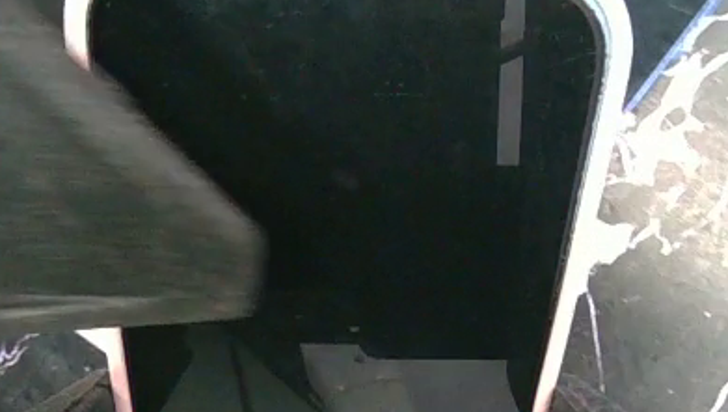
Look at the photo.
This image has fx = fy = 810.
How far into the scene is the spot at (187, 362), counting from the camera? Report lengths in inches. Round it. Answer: That's 5 inches.
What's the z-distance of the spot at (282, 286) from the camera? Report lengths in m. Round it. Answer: I'd say 0.12 metres.
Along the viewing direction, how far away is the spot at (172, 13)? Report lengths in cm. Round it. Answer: Around 11 centimetres.
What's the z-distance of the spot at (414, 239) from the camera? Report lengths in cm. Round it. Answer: 12 centimetres from the camera.
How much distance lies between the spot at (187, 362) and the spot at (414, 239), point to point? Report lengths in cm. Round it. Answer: Somewhere around 4 centimetres.
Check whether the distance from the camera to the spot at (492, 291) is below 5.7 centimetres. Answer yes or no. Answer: no
